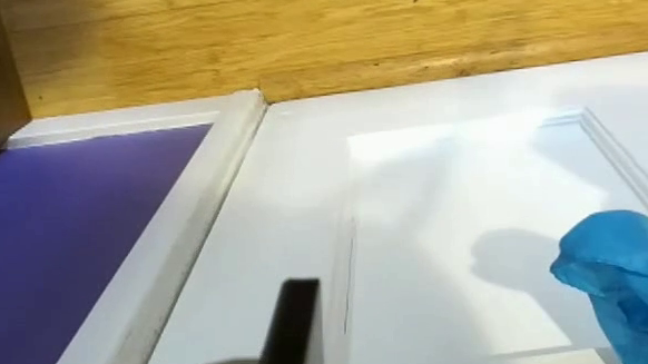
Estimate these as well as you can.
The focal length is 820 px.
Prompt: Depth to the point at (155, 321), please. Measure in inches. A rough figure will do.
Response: 25 inches.

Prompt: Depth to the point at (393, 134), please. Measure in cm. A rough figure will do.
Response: 104 centimeters.

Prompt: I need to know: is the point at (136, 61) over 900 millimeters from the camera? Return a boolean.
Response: True

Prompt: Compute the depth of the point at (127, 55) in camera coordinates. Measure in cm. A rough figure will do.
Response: 127 centimeters.

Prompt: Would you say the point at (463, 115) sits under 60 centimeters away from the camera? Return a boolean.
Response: False

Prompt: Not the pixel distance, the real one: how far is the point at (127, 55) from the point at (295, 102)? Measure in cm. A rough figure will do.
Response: 26 centimeters.

